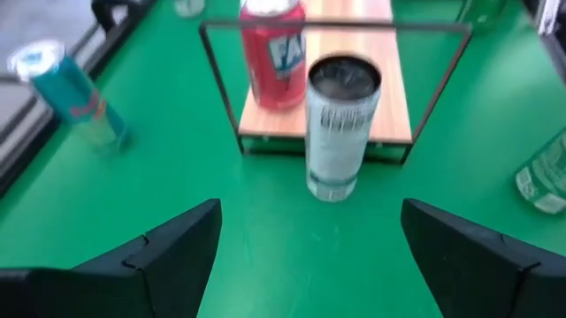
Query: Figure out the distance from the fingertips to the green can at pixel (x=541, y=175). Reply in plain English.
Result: The fingertips are 0.324 m from the green can at pixel (x=541, y=175).
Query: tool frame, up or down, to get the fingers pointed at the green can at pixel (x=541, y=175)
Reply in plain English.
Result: To aim directly at the green can at pixel (x=541, y=175), the end effector must shift, in its own frame, down.
